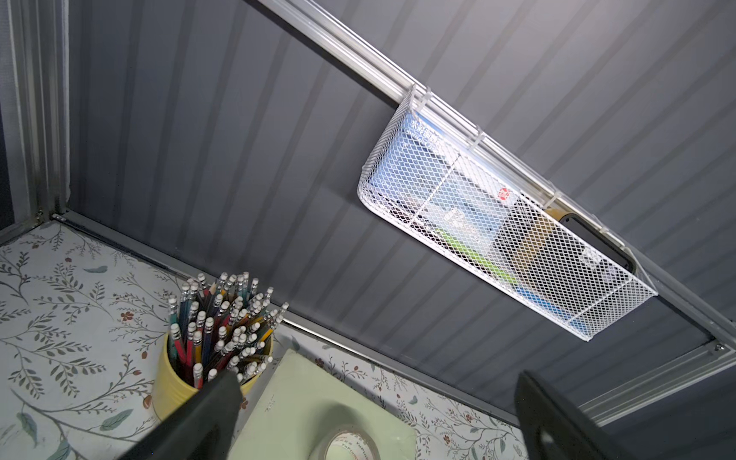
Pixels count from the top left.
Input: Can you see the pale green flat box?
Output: Yes.
